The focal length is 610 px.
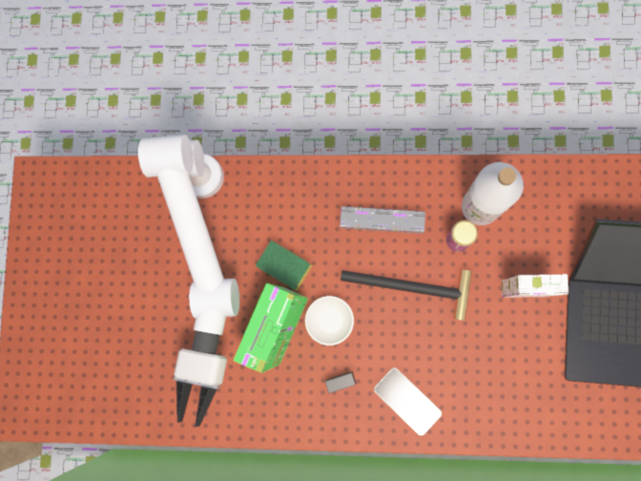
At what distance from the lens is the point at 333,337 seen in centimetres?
136.2

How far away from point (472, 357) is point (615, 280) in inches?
13.86

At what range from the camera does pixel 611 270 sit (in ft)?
4.17

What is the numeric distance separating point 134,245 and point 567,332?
3.301 ft

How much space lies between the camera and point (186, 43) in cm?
222.5

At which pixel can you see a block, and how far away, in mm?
(341, 382), 1320 mm

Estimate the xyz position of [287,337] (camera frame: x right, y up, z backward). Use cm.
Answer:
(-7.1, -21.0, -132.2)

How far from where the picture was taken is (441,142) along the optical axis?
2080 mm

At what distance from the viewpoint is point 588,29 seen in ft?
6.79

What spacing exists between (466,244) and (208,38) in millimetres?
1418

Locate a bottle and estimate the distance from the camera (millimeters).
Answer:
[492, 193], 1113 millimeters

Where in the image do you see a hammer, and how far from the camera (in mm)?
[419, 287], 1340 mm

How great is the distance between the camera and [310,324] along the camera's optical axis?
1363 millimetres

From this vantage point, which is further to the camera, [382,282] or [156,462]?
[156,462]

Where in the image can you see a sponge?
[283, 265]

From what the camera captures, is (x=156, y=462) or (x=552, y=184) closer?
(x=552, y=184)

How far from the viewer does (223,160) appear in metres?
1.45

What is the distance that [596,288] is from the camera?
4.300ft

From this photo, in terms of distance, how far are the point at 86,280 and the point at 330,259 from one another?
1.897ft

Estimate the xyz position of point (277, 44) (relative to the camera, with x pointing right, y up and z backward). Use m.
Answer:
(-0.155, 0.703, -2.187)
